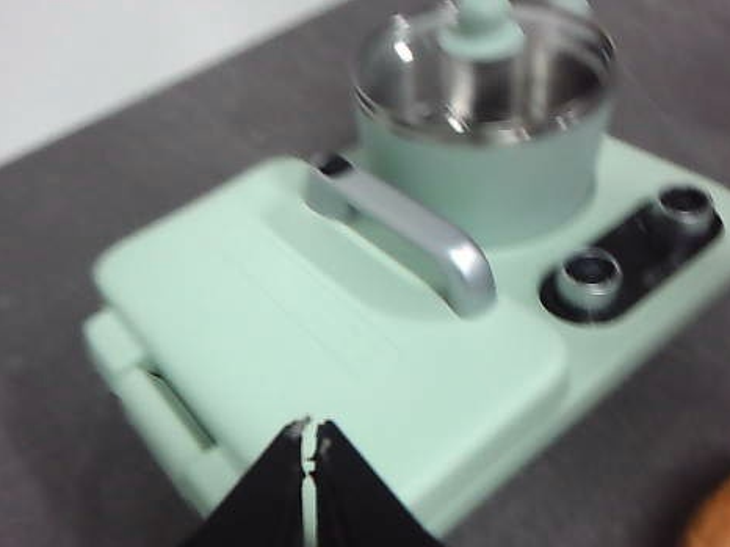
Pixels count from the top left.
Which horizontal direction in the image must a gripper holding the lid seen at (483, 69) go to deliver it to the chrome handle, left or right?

Left

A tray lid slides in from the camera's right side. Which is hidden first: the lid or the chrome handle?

The lid

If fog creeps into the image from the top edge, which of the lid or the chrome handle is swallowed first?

The lid

